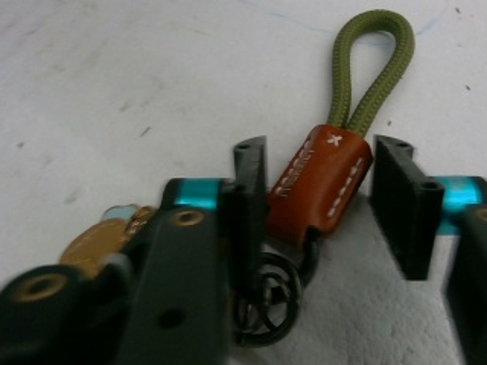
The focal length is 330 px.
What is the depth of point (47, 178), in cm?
11.0
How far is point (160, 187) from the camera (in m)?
0.108
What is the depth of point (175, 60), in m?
0.131
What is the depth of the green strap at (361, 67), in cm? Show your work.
Physical span ≈ 2.7 cm
Edge pixels: (333, 54), (394, 84)
Apparent span = √((394 − 333)² + (84 − 54)²) = 68 px
Depth = focal length × physical span ÷ apparent span = 330 × 2.7 ÷ 68 = 13.1 cm
